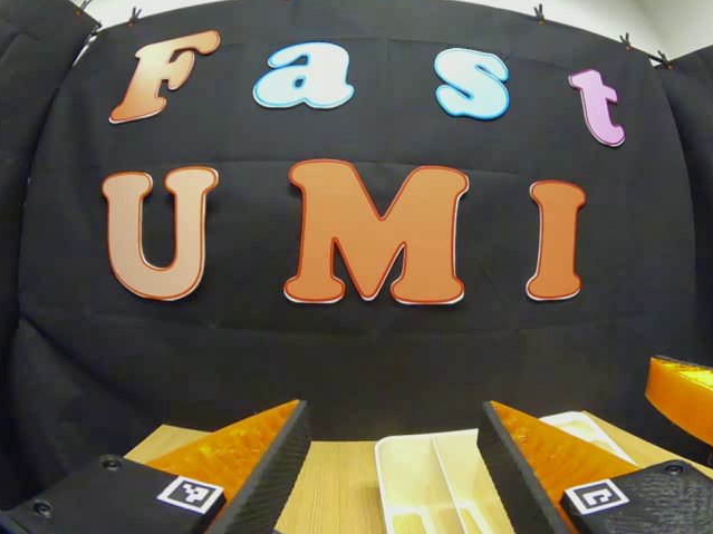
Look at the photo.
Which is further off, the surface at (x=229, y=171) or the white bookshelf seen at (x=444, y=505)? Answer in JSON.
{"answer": "surface at (x=229, y=171)"}
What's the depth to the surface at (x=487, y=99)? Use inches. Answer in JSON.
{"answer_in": 29.9}
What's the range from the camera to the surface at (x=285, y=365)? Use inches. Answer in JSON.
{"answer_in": 29.6}
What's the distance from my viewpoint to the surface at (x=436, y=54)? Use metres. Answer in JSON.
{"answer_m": 0.754}
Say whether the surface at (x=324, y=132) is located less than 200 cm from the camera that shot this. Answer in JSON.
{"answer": true}
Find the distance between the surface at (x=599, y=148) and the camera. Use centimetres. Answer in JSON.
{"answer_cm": 77.2}
